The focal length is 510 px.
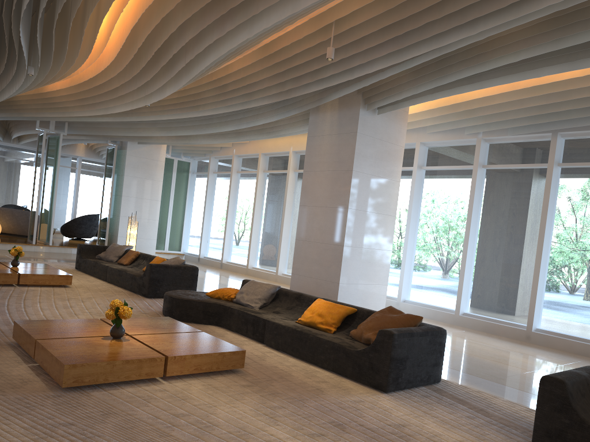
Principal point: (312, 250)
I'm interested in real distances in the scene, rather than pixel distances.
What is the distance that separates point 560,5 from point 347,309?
141 inches

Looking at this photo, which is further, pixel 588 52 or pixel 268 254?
pixel 268 254

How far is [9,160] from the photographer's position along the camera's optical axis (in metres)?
20.1

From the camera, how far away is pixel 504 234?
918 centimetres

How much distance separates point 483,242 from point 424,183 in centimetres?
183

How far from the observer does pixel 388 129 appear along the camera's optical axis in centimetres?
885

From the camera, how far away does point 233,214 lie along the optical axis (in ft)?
51.4

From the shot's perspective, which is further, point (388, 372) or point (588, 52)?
point (588, 52)

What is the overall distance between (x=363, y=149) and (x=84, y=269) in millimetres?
6393

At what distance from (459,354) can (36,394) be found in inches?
201

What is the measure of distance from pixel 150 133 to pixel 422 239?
26.0ft

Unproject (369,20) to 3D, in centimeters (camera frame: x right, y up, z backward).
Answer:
(66, 265, -588)

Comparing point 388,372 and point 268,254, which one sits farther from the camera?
point 268,254

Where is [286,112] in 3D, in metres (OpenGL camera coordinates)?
(-0.49, 2.58, -9.53)

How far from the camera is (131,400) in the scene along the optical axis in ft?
12.3

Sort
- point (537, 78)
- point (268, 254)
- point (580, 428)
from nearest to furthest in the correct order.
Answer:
point (580, 428)
point (537, 78)
point (268, 254)

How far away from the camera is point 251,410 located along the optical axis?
152 inches

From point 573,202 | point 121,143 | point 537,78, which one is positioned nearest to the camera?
point 537,78

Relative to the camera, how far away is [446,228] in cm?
1007

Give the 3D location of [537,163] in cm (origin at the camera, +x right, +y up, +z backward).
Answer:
(388, 151, -881)

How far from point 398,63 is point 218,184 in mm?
10987

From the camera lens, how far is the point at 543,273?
28.0ft

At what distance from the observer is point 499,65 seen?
574cm
